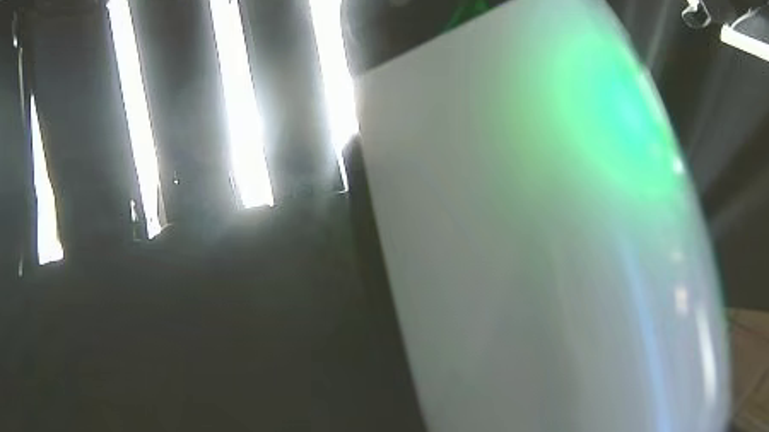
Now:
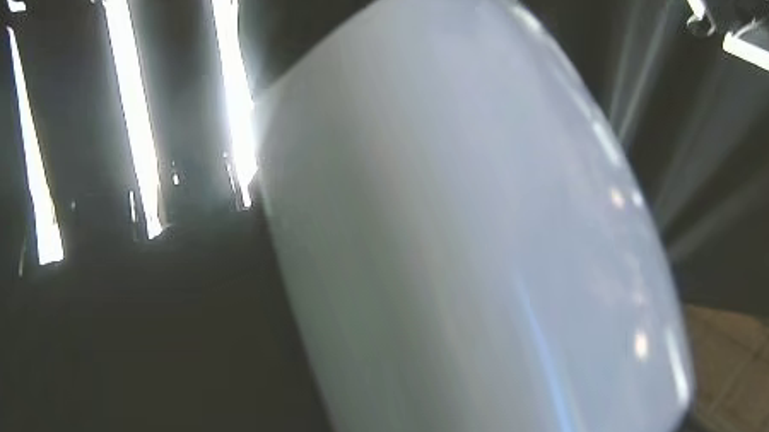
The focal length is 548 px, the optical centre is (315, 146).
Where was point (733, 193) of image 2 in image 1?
[746, 188]
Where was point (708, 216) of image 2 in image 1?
[721, 211]
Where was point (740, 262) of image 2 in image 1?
[757, 257]
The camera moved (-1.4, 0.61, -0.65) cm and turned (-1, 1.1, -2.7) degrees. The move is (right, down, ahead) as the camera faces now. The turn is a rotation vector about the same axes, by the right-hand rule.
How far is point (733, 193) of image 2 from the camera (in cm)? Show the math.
Match in image 1: (746, 188)
Lens distortion: too large to triangulate
Estimated depth ≈ 75.9 cm
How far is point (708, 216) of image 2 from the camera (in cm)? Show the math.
Match in image 1: (721, 211)
Lens distortion: too large to triangulate
Estimated depth ≈ 78.3 cm
